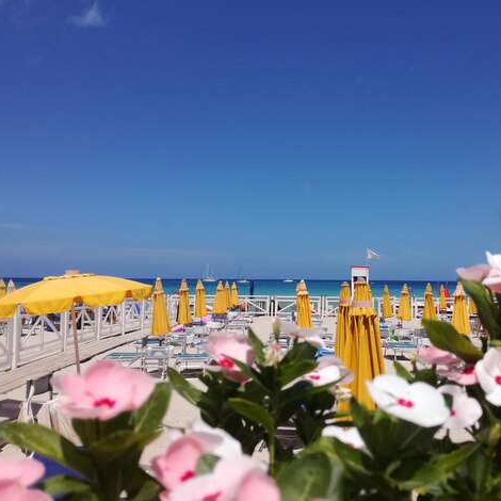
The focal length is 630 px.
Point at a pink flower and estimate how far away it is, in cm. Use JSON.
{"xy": [102, 391], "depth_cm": 26.6}
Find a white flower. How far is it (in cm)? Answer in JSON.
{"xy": [409, 400], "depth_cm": 29.0}
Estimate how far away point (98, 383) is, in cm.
26.9
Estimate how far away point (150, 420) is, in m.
0.284
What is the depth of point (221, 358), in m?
0.346
